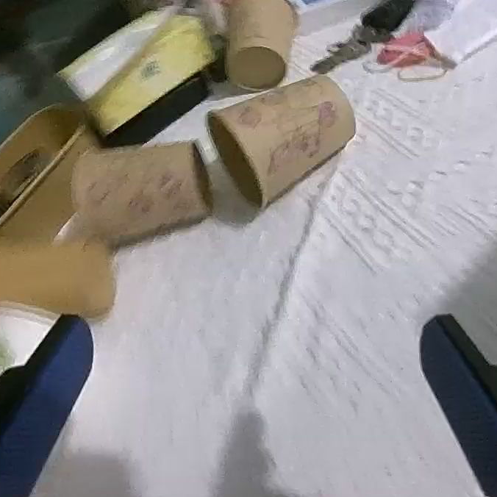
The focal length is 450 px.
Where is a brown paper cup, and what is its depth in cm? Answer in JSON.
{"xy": [273, 137], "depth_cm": 29.5}
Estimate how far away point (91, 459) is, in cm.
22.9
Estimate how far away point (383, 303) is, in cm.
24.2
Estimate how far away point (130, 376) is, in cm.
26.3
